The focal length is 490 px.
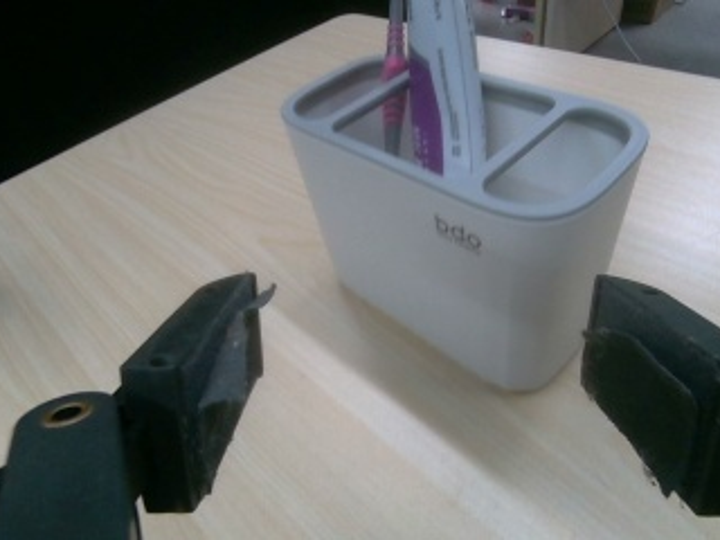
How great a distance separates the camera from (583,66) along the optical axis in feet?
1.450

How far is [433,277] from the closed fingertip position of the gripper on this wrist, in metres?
0.098

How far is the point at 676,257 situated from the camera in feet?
0.893

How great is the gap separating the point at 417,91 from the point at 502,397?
0.148 metres

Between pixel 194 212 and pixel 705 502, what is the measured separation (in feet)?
1.191

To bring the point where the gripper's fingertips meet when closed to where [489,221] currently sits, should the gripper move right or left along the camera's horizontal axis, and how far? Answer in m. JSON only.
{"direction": "right", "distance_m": 0.030}

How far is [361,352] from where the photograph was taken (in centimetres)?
26.2

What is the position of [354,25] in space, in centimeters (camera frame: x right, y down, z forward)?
(-0.6, -29.9, 59.6)

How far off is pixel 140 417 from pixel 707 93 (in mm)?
469

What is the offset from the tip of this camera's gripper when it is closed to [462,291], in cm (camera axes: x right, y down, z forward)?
(2.9, 0.2, 8.7)

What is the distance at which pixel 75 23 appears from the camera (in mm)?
517

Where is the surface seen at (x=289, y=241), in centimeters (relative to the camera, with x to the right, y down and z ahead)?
(-4.8, -1.9, 33.5)

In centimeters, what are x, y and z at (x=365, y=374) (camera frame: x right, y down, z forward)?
(0.3, 5.4, 25.2)

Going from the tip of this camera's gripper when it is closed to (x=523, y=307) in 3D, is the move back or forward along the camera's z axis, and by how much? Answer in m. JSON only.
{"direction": "forward", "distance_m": 0.071}

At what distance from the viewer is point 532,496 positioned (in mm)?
198

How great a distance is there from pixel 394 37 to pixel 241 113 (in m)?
0.282

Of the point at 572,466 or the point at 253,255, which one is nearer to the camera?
the point at 572,466

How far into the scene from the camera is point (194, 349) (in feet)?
0.238

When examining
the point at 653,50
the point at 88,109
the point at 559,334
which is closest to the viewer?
the point at 559,334

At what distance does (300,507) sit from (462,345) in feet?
0.332

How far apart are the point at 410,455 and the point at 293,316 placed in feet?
0.354

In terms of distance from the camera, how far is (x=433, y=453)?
218mm

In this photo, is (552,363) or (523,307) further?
(552,363)

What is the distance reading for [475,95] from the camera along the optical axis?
0.211 m

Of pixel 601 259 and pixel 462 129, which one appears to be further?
pixel 462 129

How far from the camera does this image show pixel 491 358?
0.218 metres

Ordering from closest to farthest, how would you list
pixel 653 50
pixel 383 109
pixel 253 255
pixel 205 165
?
pixel 383 109 → pixel 253 255 → pixel 205 165 → pixel 653 50
